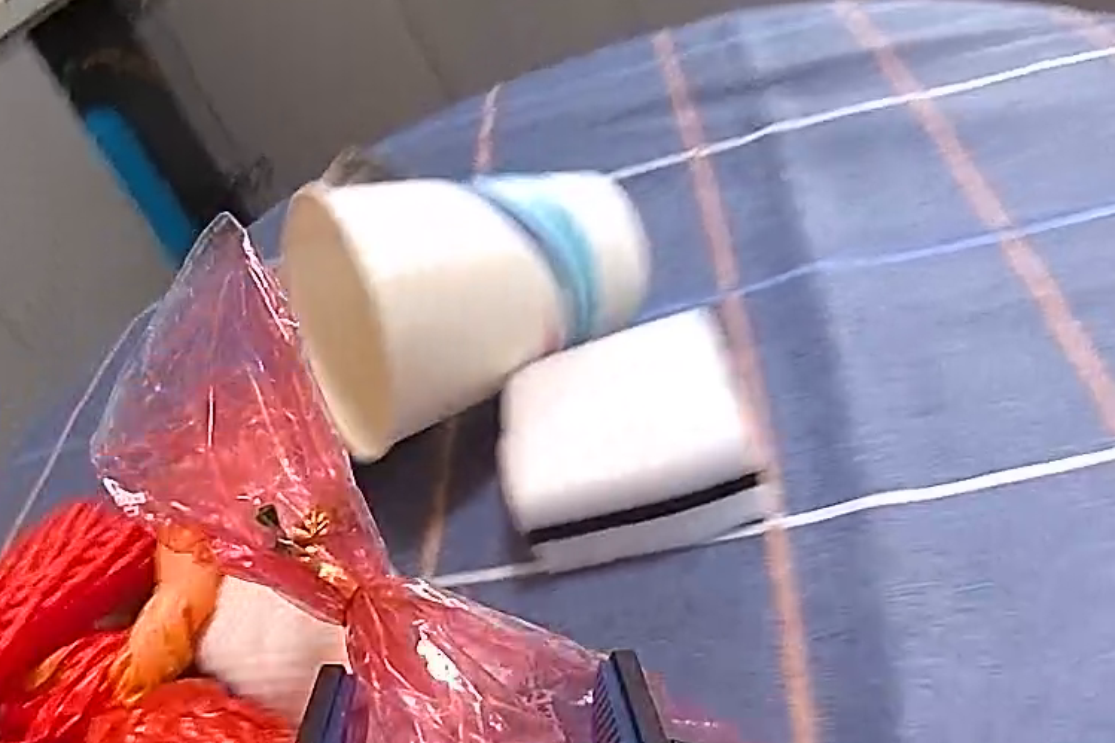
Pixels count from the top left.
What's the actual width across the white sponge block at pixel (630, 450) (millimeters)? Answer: I'd say 59 mm.
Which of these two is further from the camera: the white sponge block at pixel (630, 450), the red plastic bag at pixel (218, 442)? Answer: I think the white sponge block.
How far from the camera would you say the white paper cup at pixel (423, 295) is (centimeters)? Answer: Roughly 21.8 cm.
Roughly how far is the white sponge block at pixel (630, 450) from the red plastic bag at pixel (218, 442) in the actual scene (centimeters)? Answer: About 10.2 cm apart.
